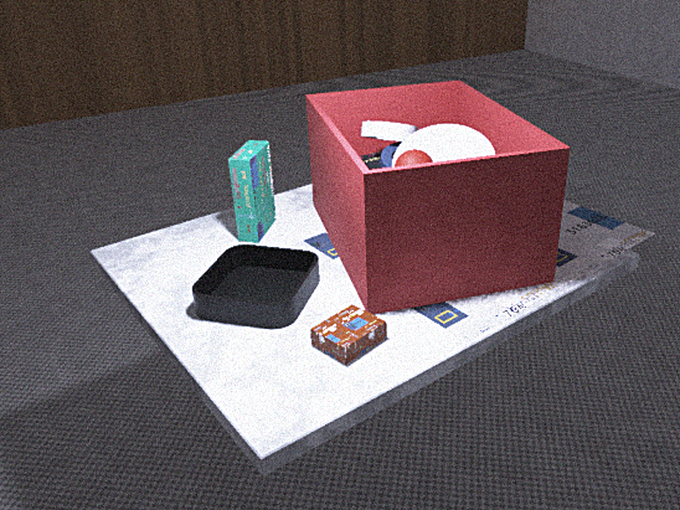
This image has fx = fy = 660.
The distance from the camera to the tray @ x=257, y=283 is 41.1 inches.
Looking at point x=336, y=271 and point x=499, y=423, what sits nearer the lens is point x=336, y=271.
The distance between the camera and the box @ x=348, y=333 comes out to 34.5 inches.
The z-distance from the camera to point x=308, y=255 is 41.3 inches.
The distance from the camera to point x=243, y=273 is 42.3 inches.
Point x=258, y=508 is at a depth of 57.0 inches.
